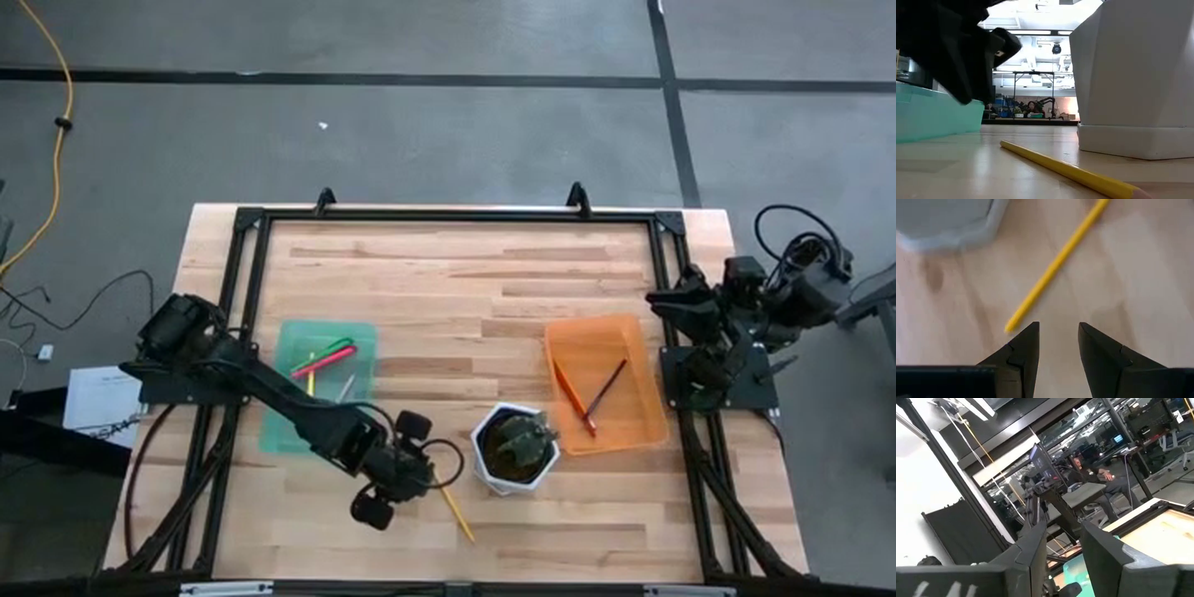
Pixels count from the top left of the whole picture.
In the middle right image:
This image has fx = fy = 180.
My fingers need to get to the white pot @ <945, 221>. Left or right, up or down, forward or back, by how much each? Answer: 8.1 centimetres left / 6.5 centimetres up / 4.0 centimetres forward
